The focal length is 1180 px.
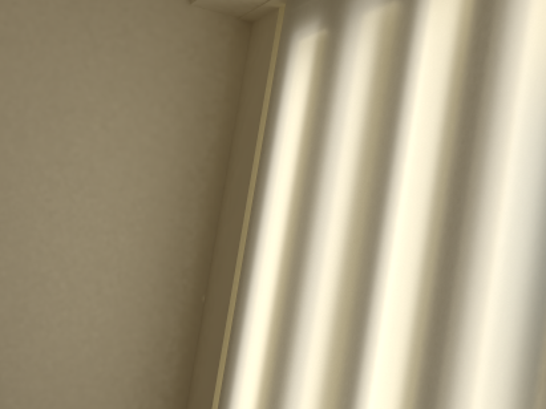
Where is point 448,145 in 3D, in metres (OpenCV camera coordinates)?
(0.49, -0.17, 3.32)

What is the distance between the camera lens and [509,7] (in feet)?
10.3

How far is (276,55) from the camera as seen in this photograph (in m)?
4.92

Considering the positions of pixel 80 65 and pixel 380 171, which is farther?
pixel 80 65

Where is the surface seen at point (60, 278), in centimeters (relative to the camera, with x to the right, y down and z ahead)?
(-90, 31, 498)

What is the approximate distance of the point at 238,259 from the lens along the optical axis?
489 cm

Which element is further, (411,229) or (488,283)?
(411,229)

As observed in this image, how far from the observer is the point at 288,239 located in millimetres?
4330

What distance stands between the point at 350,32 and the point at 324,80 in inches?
8.8

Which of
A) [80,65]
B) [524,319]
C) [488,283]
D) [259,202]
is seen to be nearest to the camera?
[524,319]

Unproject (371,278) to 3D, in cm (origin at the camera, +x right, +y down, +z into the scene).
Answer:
(30, 23, 362)

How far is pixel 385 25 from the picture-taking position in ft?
12.8

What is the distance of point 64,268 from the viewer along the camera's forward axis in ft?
16.4

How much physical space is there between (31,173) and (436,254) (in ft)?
7.40

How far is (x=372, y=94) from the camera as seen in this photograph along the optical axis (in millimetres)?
3879

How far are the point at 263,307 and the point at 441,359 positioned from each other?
1.40 metres

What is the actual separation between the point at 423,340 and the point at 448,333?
0.13 metres

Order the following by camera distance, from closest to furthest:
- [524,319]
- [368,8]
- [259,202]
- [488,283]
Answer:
[524,319]
[488,283]
[368,8]
[259,202]

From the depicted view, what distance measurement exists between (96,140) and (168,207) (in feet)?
1.41

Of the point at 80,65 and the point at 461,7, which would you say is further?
the point at 80,65

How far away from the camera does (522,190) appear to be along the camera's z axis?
9.56 ft

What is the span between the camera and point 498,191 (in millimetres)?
3021

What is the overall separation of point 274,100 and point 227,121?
0.53m
